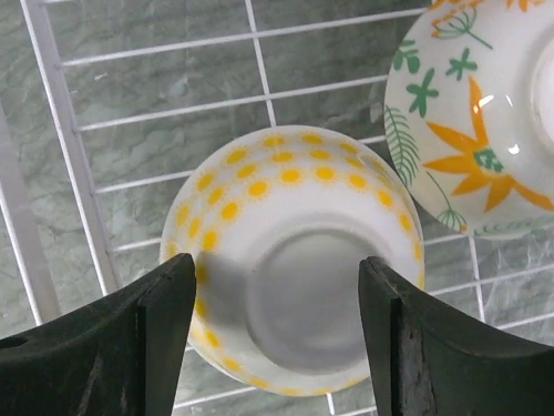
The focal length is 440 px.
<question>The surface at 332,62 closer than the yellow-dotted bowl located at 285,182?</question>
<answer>nope</answer>
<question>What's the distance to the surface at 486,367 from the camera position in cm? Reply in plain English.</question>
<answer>From the look of it, the surface at 486,367 is 5.2 centimeters from the camera.</answer>
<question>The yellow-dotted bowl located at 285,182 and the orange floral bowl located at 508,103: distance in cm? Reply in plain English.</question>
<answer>The yellow-dotted bowl located at 285,182 and the orange floral bowl located at 508,103 sit about 8.5 centimeters from each other.</answer>
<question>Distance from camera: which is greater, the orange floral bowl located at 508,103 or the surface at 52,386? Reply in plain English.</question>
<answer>Measured from the camera, the farther of the orange floral bowl located at 508,103 and the surface at 52,386 is the orange floral bowl located at 508,103.</answer>
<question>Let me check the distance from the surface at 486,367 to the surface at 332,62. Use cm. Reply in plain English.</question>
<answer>The actual distance between the surface at 486,367 and the surface at 332,62 is close to 21.1 centimeters.</answer>
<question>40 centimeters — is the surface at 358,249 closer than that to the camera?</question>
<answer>yep</answer>
